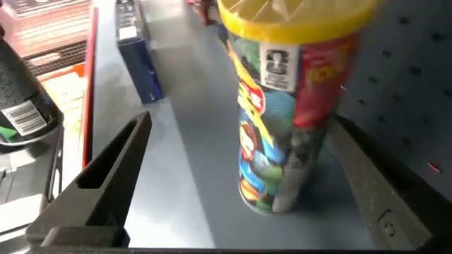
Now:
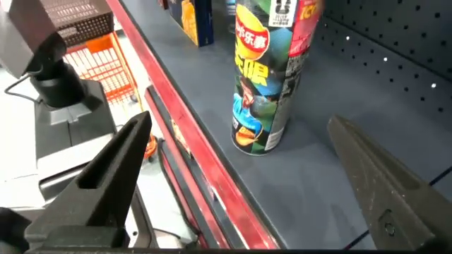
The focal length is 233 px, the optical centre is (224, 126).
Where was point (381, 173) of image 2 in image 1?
on the gripper
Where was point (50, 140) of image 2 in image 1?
out of view
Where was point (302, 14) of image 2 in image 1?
moved
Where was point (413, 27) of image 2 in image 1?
[418, 146]
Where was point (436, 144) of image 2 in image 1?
out of view
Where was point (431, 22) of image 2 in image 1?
[449, 153]
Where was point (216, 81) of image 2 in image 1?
hidden
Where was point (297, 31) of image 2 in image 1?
moved
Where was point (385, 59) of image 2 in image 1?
hidden
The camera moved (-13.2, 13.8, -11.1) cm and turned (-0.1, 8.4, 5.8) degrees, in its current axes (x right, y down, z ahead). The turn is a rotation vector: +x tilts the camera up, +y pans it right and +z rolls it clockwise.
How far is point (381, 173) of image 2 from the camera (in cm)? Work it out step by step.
Same point in image 1: it moves with the camera, so can't triangulate
Estimated depth ≈ 8.2 cm
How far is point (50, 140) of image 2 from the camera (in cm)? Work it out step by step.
Same point in image 1: out of view, so can't triangulate
Estimated depth ≈ 44.6 cm
